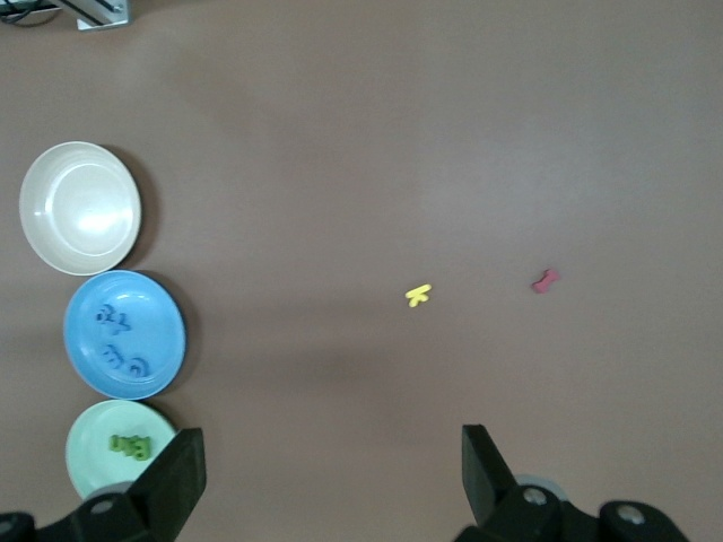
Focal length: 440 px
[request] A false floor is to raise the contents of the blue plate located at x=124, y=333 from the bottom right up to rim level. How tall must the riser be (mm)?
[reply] 20
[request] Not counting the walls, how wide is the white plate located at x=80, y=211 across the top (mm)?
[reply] 179
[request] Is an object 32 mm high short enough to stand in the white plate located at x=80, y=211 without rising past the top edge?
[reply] nope
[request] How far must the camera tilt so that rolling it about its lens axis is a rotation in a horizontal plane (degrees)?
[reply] 10
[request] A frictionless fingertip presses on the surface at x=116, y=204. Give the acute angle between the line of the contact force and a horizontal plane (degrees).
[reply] 88
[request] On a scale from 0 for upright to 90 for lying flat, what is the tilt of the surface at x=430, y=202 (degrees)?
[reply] 90
